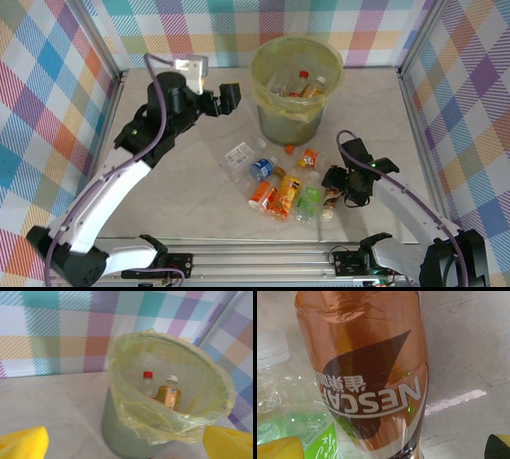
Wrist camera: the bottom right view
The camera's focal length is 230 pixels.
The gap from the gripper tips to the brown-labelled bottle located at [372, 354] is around 3.9 centimeters.
